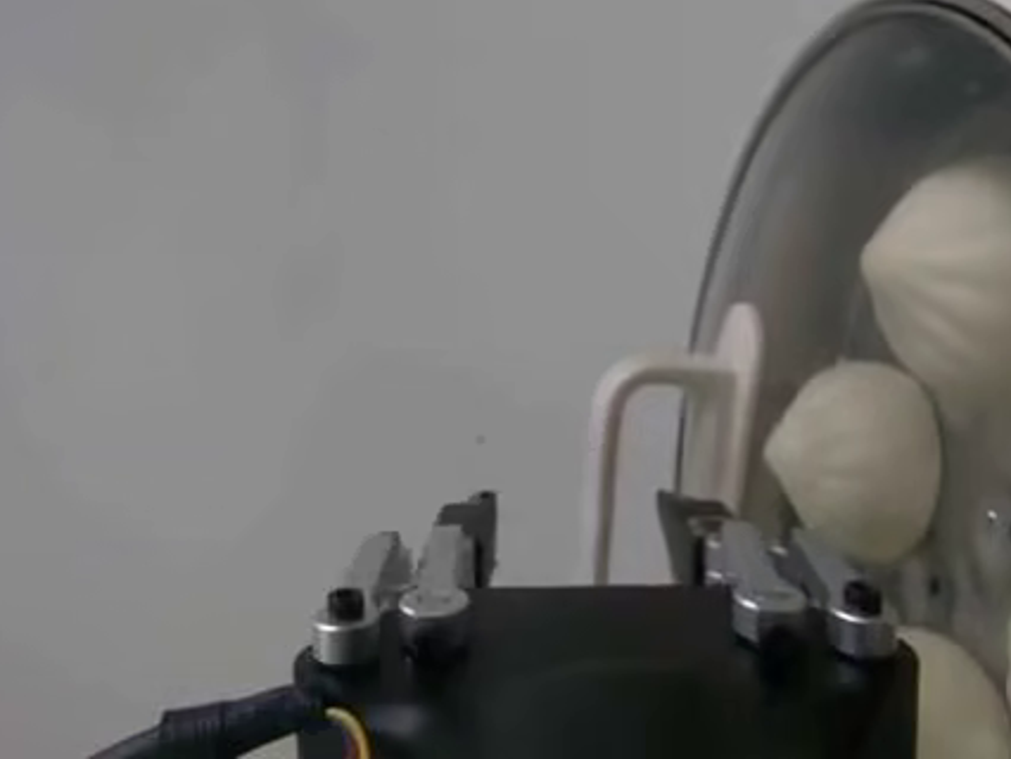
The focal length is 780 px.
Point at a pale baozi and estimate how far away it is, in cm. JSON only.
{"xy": [850, 449], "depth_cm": 28.8}
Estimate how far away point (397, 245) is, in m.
0.550
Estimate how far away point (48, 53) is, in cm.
52.9
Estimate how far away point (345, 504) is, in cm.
57.3
